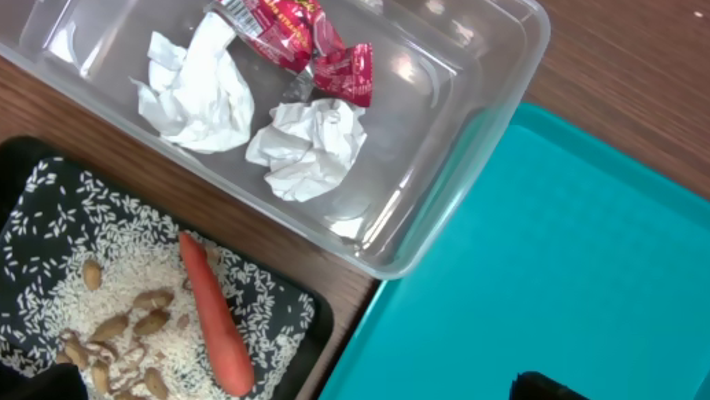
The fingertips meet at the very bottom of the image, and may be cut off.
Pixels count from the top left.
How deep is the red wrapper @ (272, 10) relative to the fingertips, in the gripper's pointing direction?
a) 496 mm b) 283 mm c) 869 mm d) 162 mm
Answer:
b
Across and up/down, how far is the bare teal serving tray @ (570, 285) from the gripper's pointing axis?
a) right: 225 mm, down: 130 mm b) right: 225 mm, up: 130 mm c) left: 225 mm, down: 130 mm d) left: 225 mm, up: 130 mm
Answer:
a
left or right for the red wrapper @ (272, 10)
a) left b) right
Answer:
a
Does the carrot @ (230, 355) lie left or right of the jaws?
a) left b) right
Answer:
a
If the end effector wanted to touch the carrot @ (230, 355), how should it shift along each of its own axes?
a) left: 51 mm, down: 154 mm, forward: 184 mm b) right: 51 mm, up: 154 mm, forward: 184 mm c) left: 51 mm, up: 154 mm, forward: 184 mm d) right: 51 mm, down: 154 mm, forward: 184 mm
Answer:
a
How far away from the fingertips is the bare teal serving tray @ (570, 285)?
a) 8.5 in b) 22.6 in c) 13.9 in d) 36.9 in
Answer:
c
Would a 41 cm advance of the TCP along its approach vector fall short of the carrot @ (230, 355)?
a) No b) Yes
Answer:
a
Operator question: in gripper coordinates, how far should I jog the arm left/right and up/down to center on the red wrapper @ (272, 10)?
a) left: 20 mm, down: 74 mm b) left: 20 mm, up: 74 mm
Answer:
b
